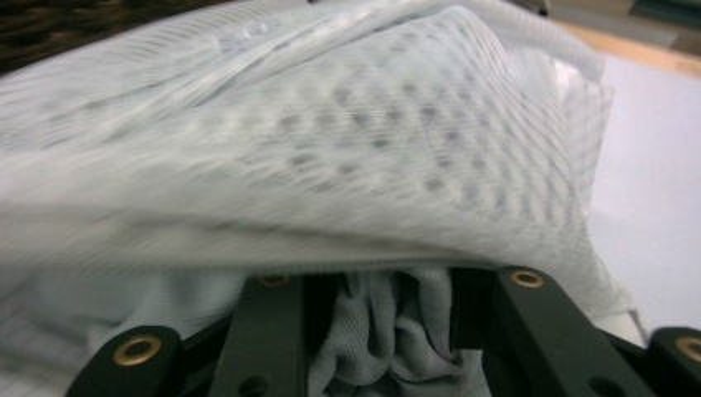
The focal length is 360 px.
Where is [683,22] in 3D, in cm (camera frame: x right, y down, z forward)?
(94.7, -50.1, 101.4)

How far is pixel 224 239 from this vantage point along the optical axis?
2.69 inches

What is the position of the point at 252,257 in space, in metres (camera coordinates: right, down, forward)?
(-0.019, 0.011, 0.069)

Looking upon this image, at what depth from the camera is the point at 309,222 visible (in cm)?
6.8

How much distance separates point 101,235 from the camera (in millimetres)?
66

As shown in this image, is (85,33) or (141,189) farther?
(85,33)

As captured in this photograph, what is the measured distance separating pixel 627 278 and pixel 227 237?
174 mm

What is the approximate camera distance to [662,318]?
146mm

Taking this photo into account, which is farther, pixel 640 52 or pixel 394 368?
pixel 640 52

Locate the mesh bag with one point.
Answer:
(331, 149)

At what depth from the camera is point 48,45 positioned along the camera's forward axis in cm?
14.2

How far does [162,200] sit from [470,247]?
6.2 centimetres

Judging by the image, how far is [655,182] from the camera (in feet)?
0.657

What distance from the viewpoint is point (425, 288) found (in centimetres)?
8.3

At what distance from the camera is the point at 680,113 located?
249mm

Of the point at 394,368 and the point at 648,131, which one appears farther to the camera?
the point at 648,131

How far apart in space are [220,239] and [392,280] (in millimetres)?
40
